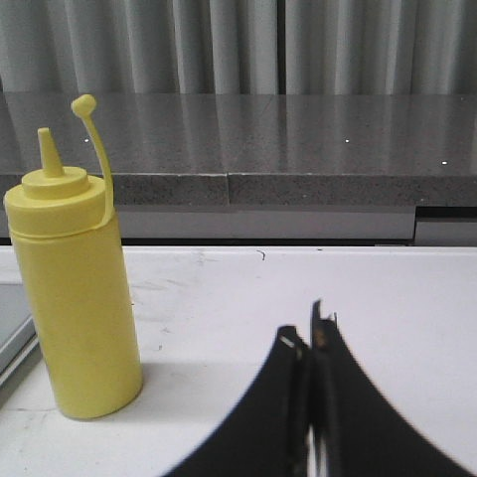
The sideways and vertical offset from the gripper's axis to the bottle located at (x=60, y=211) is 146 mm left and 23 mm down.
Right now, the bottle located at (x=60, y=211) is 231 mm from the gripper tips.
